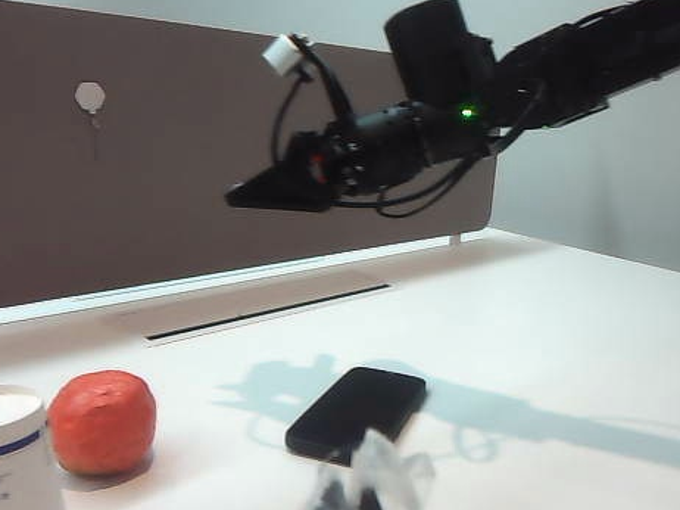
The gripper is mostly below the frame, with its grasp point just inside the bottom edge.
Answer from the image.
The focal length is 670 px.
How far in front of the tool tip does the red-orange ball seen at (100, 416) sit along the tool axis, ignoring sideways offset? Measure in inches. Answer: The red-orange ball seen at (100, 416): 10.6 in.
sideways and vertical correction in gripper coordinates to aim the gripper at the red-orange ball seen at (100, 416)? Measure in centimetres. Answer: Move 20.3 cm to the left and 24.6 cm down.
